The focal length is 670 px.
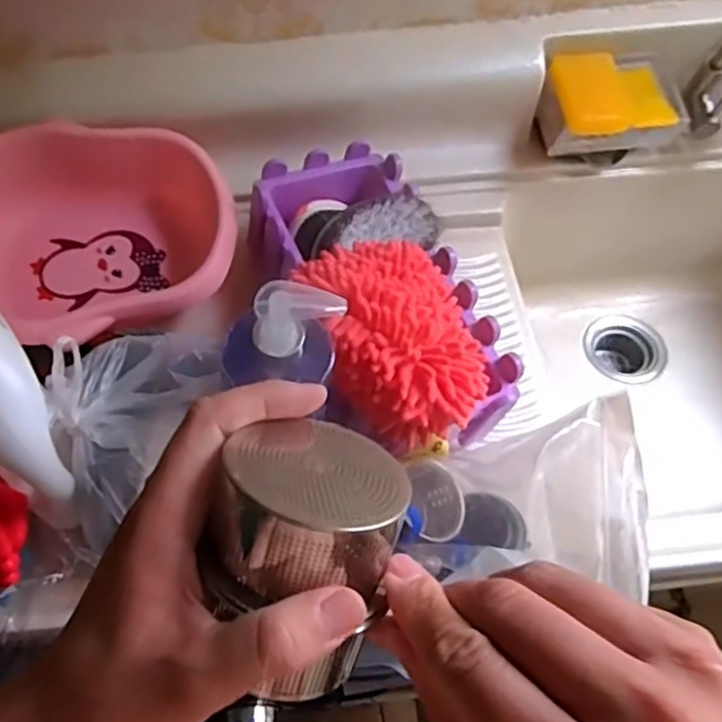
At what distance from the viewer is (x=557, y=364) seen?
39.33 inches

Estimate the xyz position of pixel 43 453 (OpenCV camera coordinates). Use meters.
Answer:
(-0.244, 0.071, 0.474)

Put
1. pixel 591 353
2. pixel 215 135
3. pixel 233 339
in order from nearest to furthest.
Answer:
pixel 233 339 → pixel 215 135 → pixel 591 353

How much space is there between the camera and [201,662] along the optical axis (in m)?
0.192

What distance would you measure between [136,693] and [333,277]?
40.2 centimetres

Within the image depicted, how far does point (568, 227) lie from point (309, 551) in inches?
36.93

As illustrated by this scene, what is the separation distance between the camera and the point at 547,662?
187 millimetres

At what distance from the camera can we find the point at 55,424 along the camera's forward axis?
0.516 metres

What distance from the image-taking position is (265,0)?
2.401 feet

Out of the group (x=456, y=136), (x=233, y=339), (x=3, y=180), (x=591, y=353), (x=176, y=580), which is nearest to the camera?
(x=176, y=580)

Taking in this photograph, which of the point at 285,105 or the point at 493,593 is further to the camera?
the point at 285,105

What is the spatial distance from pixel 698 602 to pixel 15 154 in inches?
51.38

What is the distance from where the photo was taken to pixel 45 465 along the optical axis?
0.477m

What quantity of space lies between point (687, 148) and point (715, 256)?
242mm

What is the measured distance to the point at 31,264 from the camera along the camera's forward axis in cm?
70.6

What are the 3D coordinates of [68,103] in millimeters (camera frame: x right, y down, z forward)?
(-322, -279, 723)

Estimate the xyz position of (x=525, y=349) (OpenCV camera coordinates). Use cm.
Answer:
(17.2, -0.7, 76.5)

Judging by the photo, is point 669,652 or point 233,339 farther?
point 233,339

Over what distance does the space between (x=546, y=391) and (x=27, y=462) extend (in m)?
0.730

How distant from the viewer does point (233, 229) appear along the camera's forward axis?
26.23 inches

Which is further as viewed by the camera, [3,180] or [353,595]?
[3,180]

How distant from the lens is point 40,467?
0.475 m

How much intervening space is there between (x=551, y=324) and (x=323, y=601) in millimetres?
864
